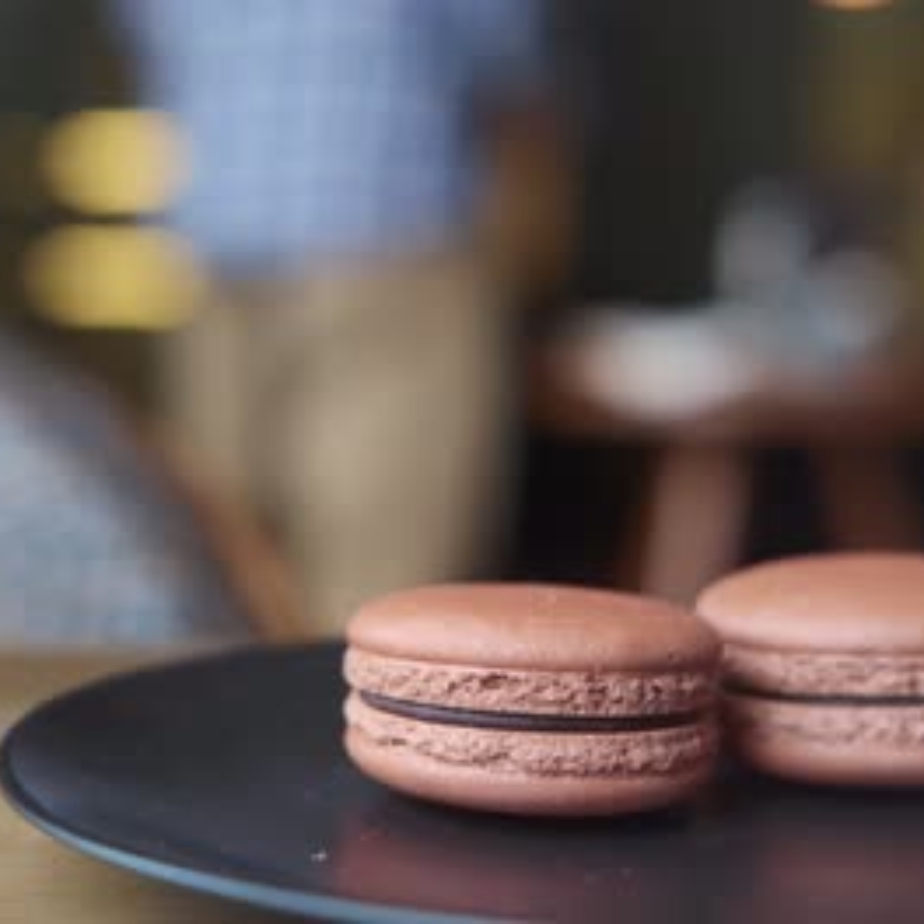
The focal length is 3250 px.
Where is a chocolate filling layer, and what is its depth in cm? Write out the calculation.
Location: (526, 719)
Edge pixels: (358, 694), (694, 722)
Apparent size = √((694 − 358)² + (722 − 694)²) = 337 px
Physical size ≈ 4.1 cm
Depth = focal length × physical size / apparent size = 3250 × 4.1 / 337 = 39.5 cm
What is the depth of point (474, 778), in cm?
39.5
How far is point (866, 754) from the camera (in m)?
0.411
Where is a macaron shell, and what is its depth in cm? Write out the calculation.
Location: (533, 628)
Edge pixels: (351, 621), (715, 638)
Apparent size = √((715 − 351)² + (638 − 621)²) = 364 px
Physical size ≈ 4.5 cm
Depth = focal length × physical size / apparent size = 3250 × 4.5 / 364 = 40.2 cm
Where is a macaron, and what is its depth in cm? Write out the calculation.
Location: (530, 698)
Edge pixels: (348, 680), (712, 712)
Apparent size = √((712 − 348)² + (712 − 680)²) = 365 px
Physical size ≈ 4.5 cm
Depth = focal length × physical size / apparent size = 3250 × 4.5 / 365 = 40.1 cm
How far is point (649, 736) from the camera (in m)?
0.397
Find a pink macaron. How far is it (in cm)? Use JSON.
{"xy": [890, 666], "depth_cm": 41.8}
